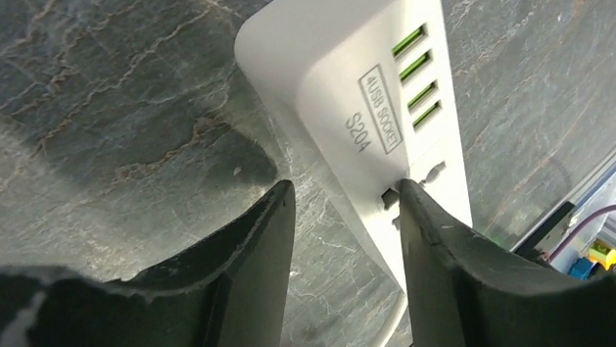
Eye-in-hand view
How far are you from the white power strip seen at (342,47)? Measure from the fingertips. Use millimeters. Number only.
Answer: 64
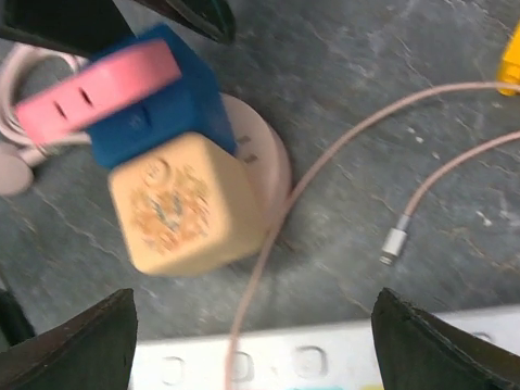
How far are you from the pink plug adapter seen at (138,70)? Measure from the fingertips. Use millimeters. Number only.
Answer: 106
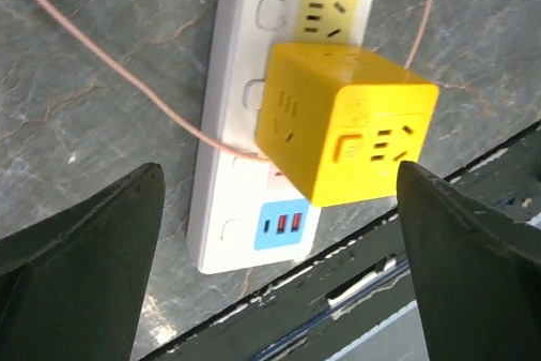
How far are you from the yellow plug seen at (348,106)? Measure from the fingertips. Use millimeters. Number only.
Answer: 53
